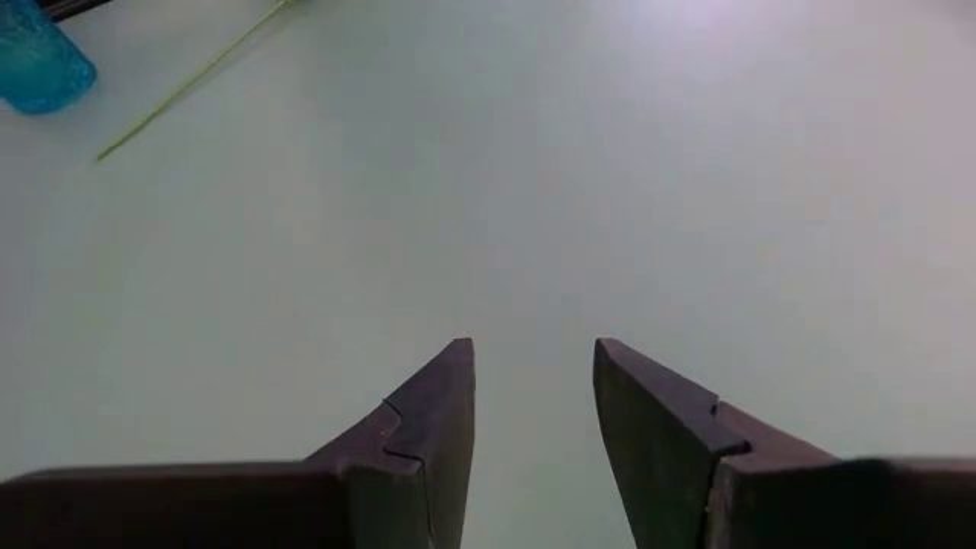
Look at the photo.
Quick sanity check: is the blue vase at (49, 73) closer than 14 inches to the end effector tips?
no

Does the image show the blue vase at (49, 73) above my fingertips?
yes

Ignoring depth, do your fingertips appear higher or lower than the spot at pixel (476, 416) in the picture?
higher

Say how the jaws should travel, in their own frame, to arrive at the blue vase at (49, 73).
left by 13.1 inches, up by 2.6 inches, forward by 11.2 inches

